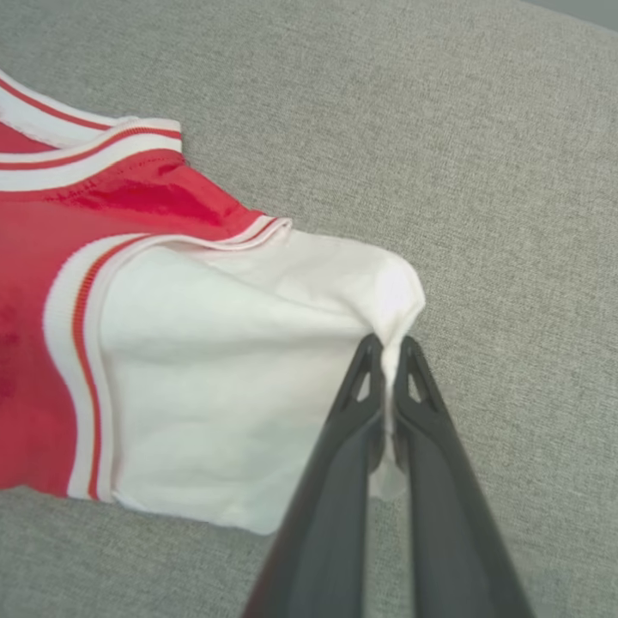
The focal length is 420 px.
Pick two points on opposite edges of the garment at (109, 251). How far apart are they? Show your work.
Physical size ≈ 15.6 cm
Opposite edges: (73, 497), (129, 117)
Size in the image = √((129 − 73)² + (497 − 117)²) = 384 px
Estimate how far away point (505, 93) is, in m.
0.218
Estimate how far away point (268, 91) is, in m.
0.203
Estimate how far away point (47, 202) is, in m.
0.170
